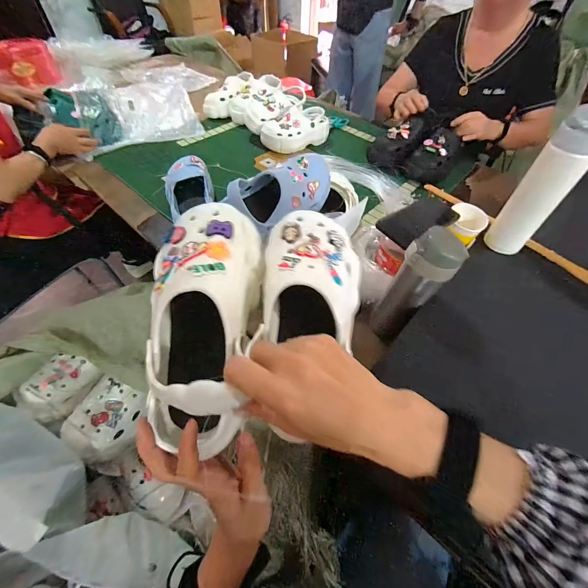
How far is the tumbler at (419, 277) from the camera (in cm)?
45.7
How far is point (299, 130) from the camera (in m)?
0.898
